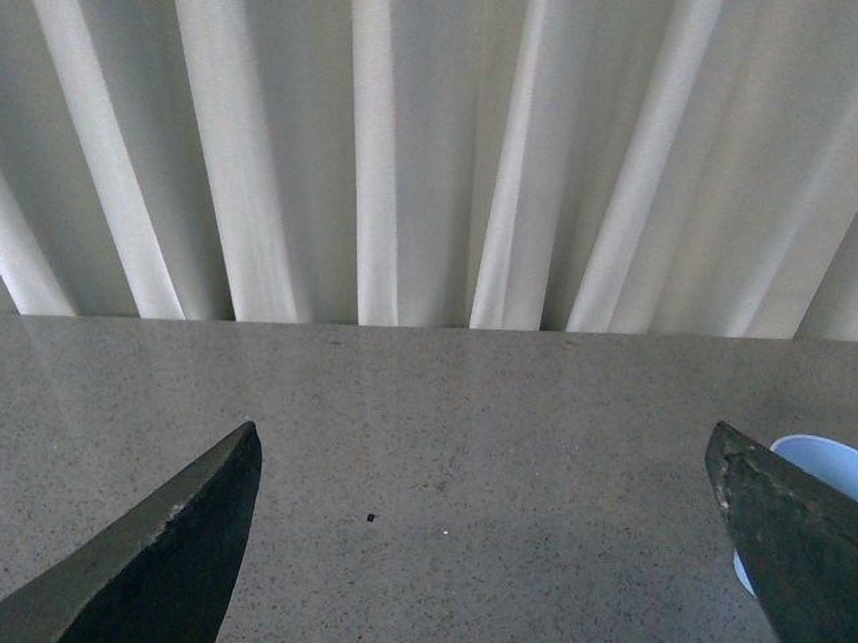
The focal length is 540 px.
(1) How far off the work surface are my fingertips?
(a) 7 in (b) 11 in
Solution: b
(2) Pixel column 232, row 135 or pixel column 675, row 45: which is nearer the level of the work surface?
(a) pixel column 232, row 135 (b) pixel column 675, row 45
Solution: a
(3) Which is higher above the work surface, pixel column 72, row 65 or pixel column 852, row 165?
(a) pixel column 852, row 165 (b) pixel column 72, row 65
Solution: b
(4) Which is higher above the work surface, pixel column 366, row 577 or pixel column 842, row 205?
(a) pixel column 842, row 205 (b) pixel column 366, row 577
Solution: a
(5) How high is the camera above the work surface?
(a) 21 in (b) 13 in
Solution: b
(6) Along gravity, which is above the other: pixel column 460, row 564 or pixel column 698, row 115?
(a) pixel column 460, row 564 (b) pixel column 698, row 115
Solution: b
